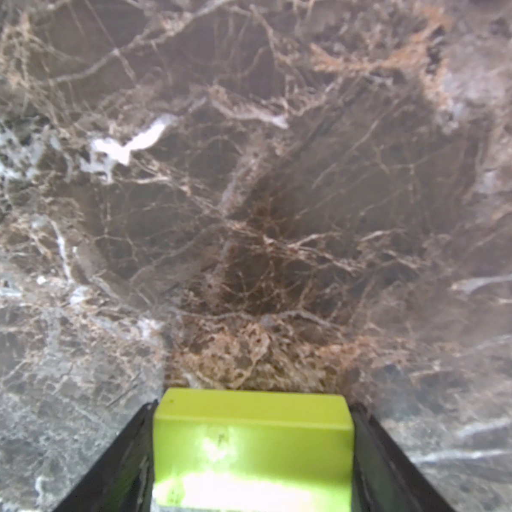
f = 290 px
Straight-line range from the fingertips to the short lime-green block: thirteen millimetres.
